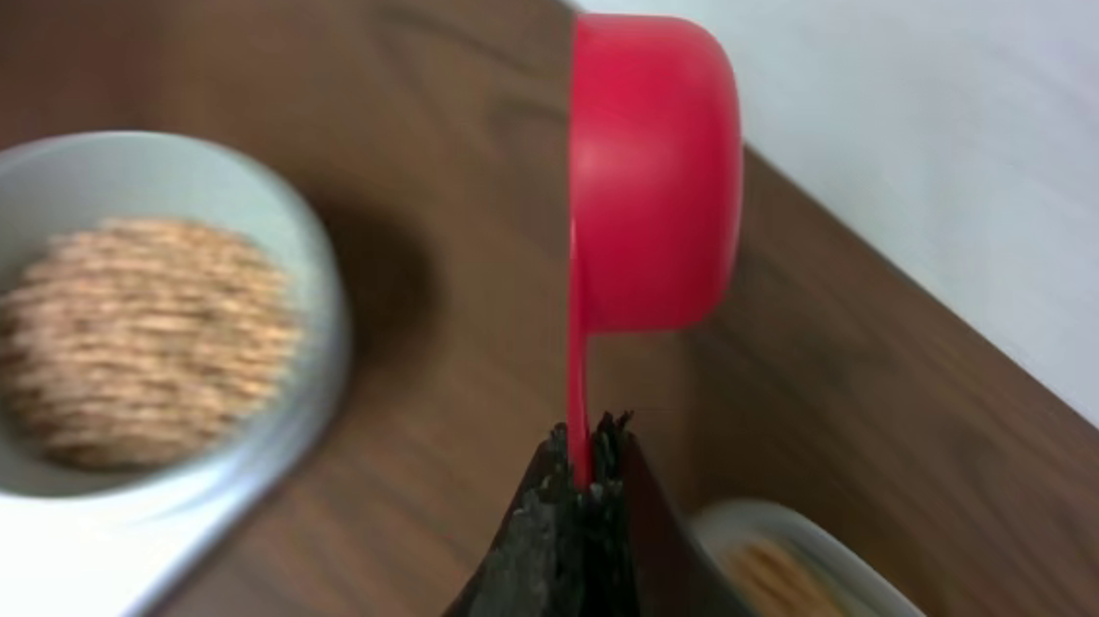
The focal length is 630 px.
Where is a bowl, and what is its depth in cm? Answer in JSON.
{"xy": [43, 189], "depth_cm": 21.3}
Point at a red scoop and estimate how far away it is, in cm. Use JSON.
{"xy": [652, 123], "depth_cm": 9.5}
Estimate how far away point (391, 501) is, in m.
0.271
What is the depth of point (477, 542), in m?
0.274
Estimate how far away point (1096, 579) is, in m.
0.364
